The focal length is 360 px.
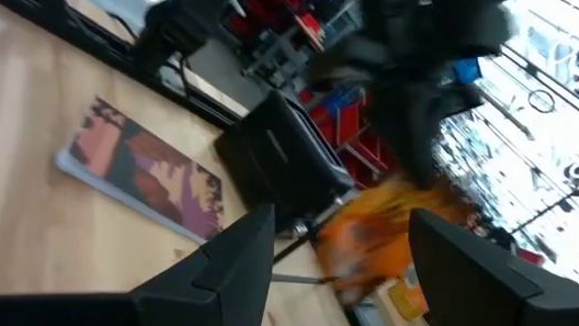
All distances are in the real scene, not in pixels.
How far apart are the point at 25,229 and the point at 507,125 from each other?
4077 millimetres

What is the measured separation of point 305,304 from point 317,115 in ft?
10.35

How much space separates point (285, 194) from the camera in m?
0.59

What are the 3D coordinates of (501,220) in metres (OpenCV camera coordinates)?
(2.099, 0.564, 3.364)

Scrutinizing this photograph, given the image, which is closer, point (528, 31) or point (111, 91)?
point (111, 91)

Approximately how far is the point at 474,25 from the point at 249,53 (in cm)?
467.3

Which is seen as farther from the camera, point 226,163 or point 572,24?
point 572,24

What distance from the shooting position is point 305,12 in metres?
4.56

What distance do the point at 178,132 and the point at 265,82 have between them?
14.030ft

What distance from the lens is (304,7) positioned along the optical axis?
4580 mm

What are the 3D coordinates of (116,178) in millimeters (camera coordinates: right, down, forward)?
(-191, 17, 404)

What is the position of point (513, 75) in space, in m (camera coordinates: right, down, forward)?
(2.367, -0.926, 3.572)

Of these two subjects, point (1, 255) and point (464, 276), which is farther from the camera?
point (1, 255)

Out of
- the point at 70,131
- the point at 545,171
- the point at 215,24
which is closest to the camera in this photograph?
the point at 70,131

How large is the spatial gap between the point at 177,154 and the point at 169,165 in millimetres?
37

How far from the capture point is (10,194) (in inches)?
12.29

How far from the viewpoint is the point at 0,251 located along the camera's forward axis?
0.908 feet

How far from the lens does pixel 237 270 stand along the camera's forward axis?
0.07 meters

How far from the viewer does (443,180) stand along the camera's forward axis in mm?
271

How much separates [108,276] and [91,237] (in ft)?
0.14

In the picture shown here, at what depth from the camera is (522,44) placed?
141.09 inches

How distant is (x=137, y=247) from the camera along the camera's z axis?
379mm

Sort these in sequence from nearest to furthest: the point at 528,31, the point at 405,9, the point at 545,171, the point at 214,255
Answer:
1. the point at 214,255
2. the point at 405,9
3. the point at 545,171
4. the point at 528,31
